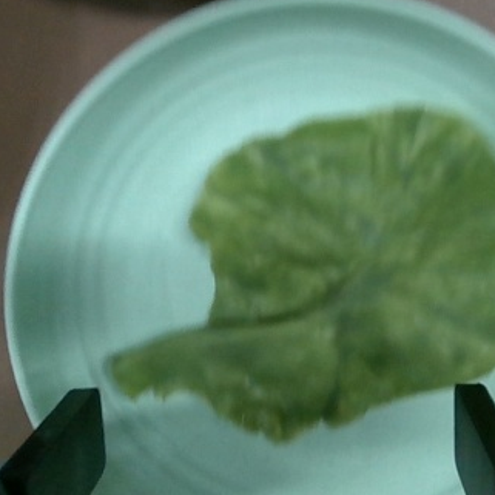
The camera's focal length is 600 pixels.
Determine if the end effector, advanced 6.2 cm along its pointing direction, would still be short of the lettuce.

No

For a student exercise: find the displacement, in the gripper frame, from the fingertips to the mint plate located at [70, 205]. Measure in cm. A rough figure will do.

Left 7 cm, up 5 cm and forward 3 cm

Does the end effector need a leftward or rightward shift to align with the lettuce?

Right

